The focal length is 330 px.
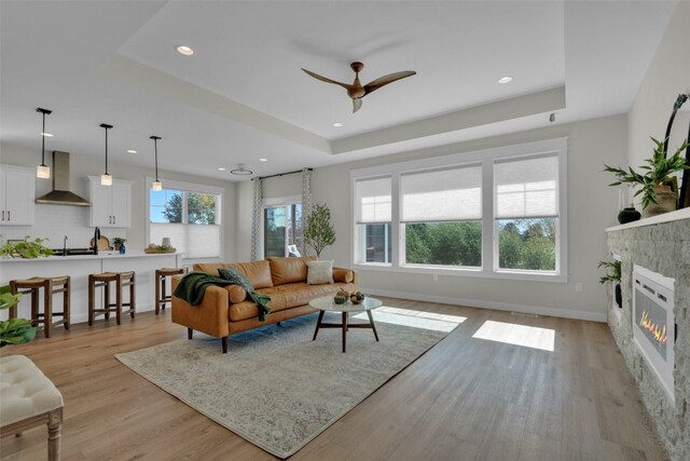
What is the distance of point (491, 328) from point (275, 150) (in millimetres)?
4540

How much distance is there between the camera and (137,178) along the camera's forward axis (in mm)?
7082

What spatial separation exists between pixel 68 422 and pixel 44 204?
5.36 metres

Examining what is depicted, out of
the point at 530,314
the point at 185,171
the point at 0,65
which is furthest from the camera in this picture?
the point at 185,171

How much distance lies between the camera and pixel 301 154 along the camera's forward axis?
6375 mm

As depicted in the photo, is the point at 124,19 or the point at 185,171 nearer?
the point at 124,19

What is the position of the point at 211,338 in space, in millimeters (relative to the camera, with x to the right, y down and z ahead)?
(-1602, 1298, 3957)

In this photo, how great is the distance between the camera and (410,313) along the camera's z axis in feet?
16.8

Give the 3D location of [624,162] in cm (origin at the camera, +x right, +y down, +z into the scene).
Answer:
(377, -92, 443)

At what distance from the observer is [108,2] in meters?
2.25

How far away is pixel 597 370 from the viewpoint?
2.96 metres

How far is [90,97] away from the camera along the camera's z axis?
374cm

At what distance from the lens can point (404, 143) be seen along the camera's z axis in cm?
572

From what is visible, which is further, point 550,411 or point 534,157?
point 534,157

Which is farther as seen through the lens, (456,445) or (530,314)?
(530,314)

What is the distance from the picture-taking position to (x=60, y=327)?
447cm

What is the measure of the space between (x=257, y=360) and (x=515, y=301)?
13.3ft

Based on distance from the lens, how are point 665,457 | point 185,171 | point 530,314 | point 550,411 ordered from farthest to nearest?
point 185,171
point 530,314
point 550,411
point 665,457

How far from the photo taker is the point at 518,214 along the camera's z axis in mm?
5215

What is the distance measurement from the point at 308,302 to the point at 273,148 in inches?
118

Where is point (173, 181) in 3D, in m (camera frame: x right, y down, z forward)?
(-4.04, -1.14, 7.73)

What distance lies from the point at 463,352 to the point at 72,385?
3.58 meters

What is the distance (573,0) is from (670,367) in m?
2.46
